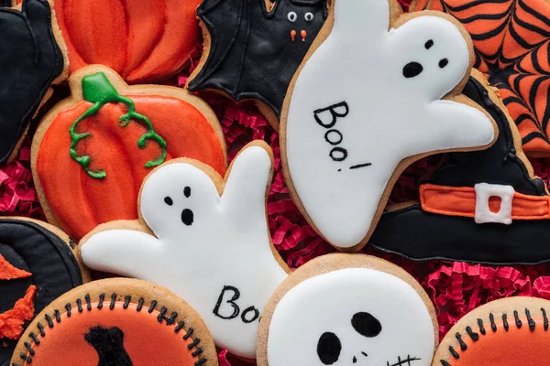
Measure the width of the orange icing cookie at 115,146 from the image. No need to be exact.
about 7 cm
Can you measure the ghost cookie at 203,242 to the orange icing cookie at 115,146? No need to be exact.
about 5 cm
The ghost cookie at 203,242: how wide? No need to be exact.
about 6 cm
